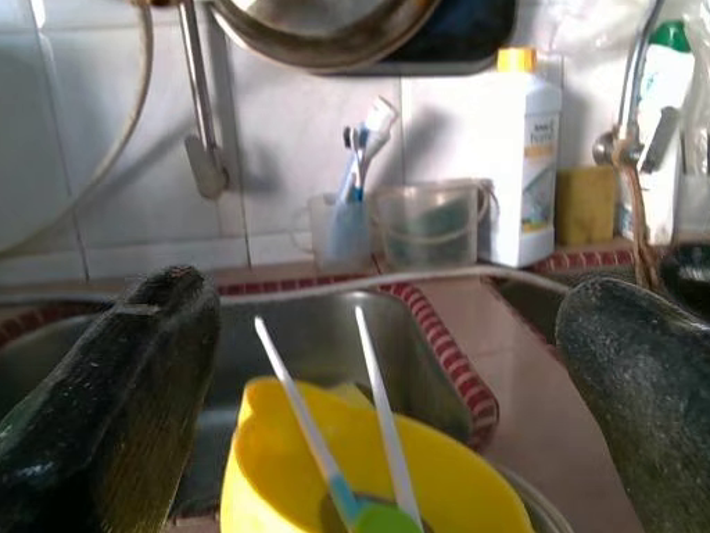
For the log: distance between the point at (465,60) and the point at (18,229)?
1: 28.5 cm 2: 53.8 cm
2: 53.8 cm
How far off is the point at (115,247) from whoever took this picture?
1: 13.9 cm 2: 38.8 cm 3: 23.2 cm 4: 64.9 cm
4: 64.9 cm
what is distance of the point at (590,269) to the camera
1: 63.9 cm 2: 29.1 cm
1: 63.9 cm
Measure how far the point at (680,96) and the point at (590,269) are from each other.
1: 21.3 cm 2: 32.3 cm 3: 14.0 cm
1: 21.3 cm
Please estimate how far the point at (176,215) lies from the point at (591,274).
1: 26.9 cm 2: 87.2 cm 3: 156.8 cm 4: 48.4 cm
4: 48.4 cm
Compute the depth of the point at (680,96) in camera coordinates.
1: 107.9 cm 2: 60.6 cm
2: 60.6 cm
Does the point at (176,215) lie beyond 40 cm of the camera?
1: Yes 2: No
1: Yes
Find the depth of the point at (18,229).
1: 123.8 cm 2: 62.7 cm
2: 62.7 cm
